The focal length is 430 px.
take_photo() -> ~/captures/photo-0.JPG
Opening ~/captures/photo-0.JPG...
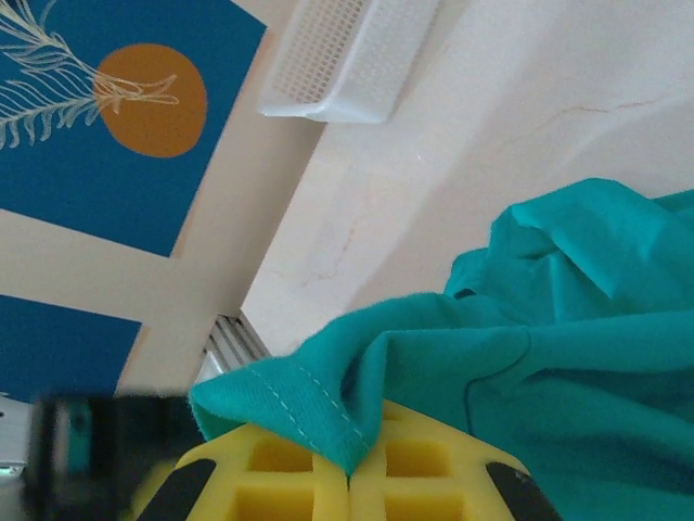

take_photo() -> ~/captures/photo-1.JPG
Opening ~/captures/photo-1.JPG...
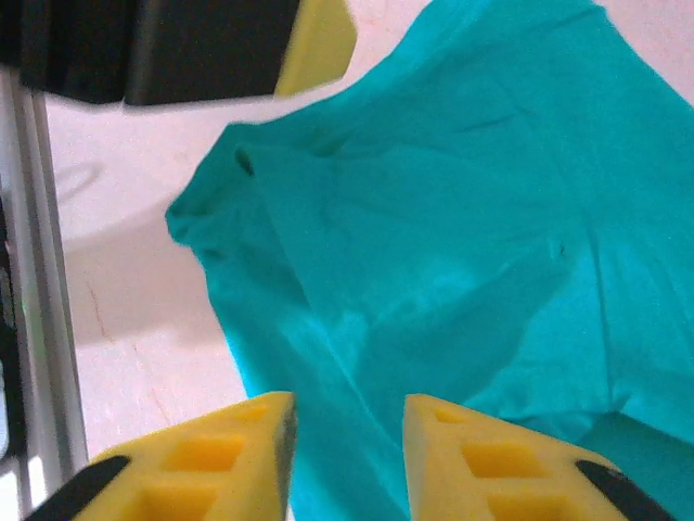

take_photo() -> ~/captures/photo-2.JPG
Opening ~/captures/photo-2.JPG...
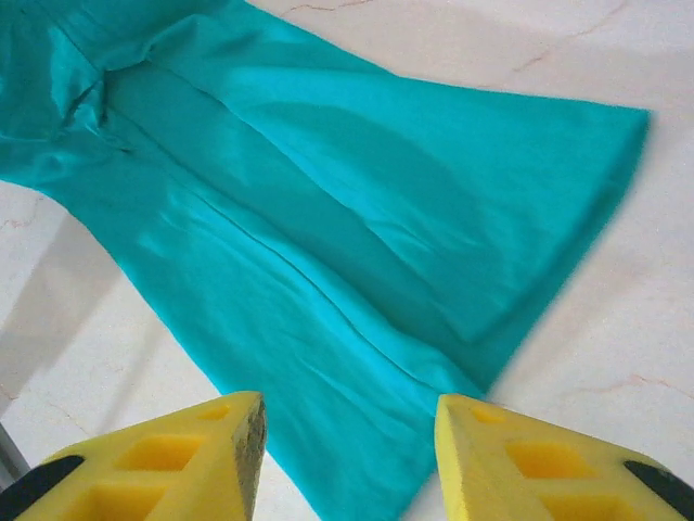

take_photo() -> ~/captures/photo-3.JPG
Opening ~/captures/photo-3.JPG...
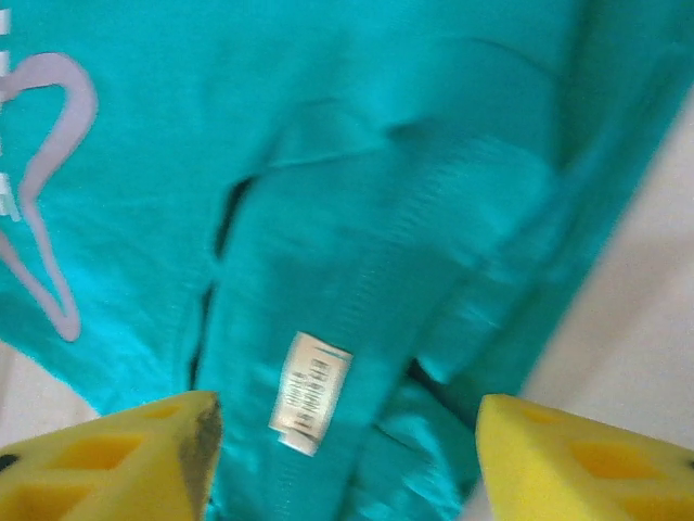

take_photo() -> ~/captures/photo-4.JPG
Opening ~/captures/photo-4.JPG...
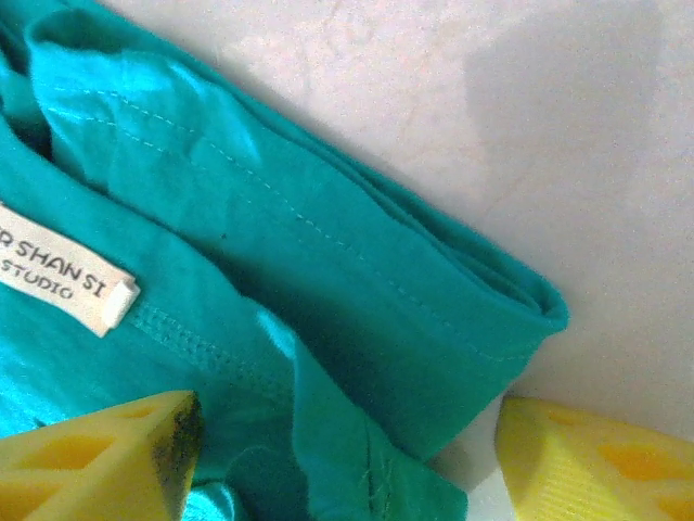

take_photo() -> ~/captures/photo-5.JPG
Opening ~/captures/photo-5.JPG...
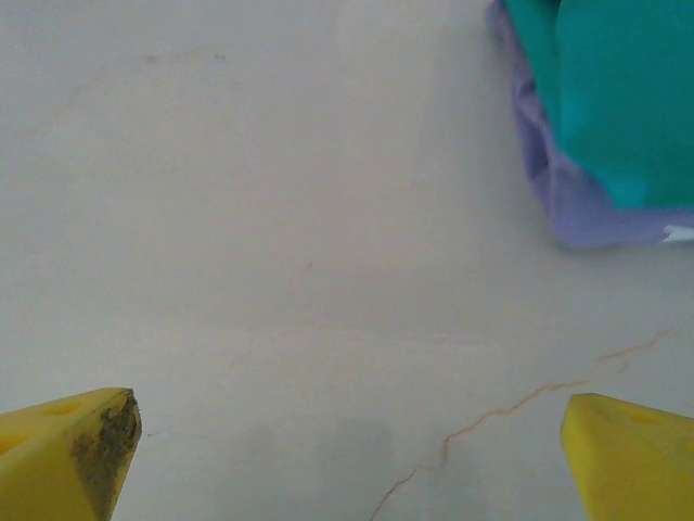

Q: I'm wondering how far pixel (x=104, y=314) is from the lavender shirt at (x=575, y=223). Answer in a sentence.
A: It comes to 20.2cm.
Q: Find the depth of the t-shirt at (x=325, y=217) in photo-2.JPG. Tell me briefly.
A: Roughly 25.5cm.
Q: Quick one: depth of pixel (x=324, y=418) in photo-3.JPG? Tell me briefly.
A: Somewhere near 13.3cm.
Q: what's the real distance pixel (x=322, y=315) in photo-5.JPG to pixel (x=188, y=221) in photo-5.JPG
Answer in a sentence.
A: The distance is about 8.0cm.
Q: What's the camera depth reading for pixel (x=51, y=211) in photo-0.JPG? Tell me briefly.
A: 60.4cm, roughly.
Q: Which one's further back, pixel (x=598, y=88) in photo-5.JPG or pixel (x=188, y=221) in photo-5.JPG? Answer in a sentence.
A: The more distant is pixel (x=188, y=221) in photo-5.JPG.
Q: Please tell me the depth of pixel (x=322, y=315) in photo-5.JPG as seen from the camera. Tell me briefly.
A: Somewhere near 18.3cm.
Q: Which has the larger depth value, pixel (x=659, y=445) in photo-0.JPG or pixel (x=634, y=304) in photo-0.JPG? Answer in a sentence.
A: My answer is pixel (x=634, y=304) in photo-0.JPG.
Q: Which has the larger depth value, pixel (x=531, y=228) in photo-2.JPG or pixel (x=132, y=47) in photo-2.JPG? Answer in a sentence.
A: Pixel (x=132, y=47) in photo-2.JPG lies farther out.
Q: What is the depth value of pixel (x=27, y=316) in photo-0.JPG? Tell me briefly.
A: Roughly 63.0cm.
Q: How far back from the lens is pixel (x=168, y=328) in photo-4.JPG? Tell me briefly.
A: About 9.3cm.
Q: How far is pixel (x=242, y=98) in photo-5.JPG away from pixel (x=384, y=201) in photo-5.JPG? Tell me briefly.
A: Just about 10.1cm.
